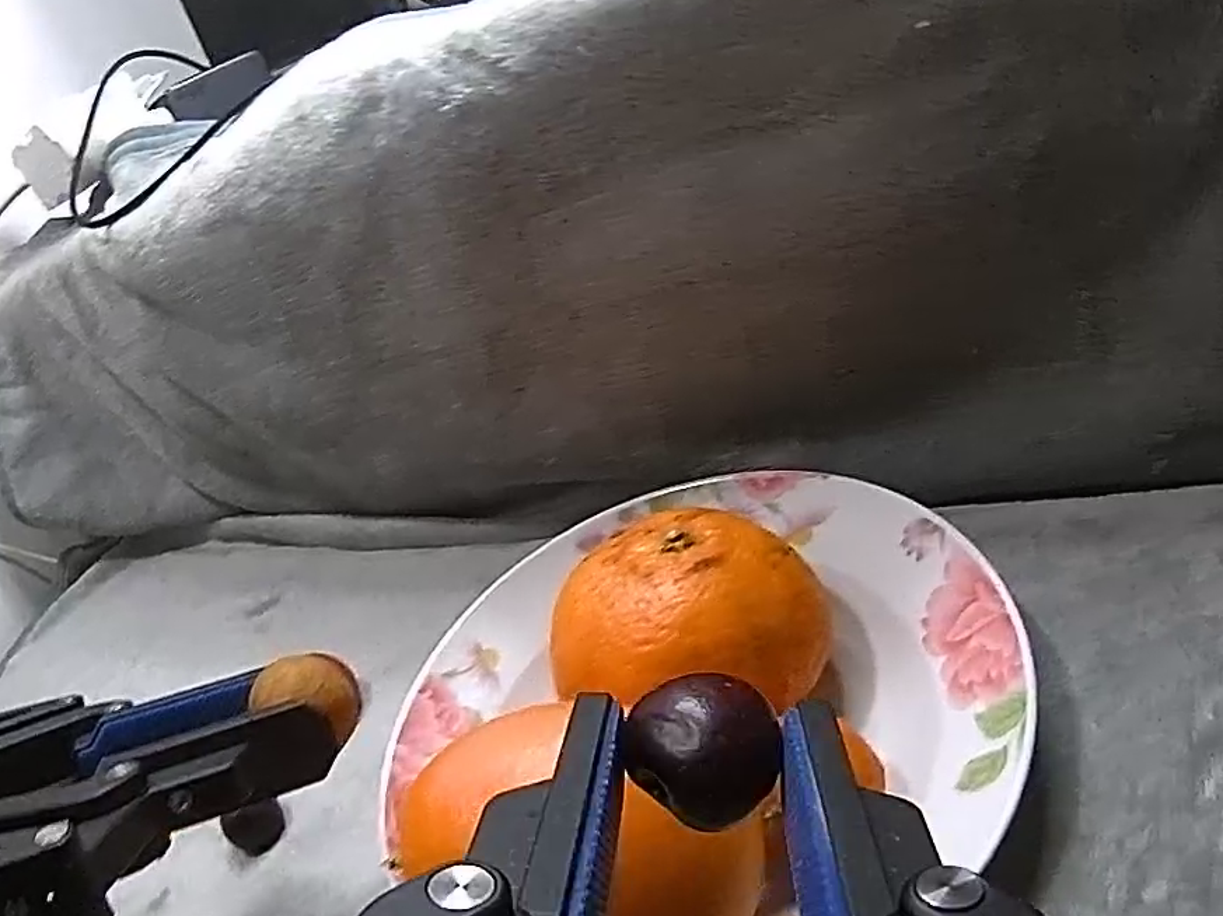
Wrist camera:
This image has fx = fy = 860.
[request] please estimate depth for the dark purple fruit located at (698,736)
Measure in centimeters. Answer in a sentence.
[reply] The range from the camera to the dark purple fruit located at (698,736) is 12.0 centimeters.
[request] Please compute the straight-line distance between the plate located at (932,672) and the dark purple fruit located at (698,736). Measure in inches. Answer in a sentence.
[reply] The plate located at (932,672) and the dark purple fruit located at (698,736) are 4.4 inches apart.
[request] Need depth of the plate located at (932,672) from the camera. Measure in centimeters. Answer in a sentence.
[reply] The z-distance from the camera to the plate located at (932,672) is 21.4 centimeters.
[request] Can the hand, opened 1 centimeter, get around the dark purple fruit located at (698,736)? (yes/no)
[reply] no
